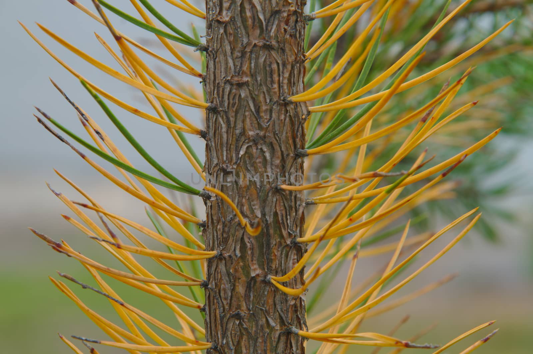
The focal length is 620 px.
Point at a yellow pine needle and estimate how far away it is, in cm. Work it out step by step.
Location: (408, 84)
Edges: (312, 111), (510, 22)
Size in the image = sqrt((510 - 312)^2 + (111 - 22)^2) = 217 px
Actual size ≈ 4.8 cm
Distance from the camera = focal length * actual size / size in the image = 620 * 4.8 / 217 = 13.7 cm
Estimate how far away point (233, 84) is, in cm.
14.0
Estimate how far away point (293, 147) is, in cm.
14.4
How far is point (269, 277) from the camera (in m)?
0.139
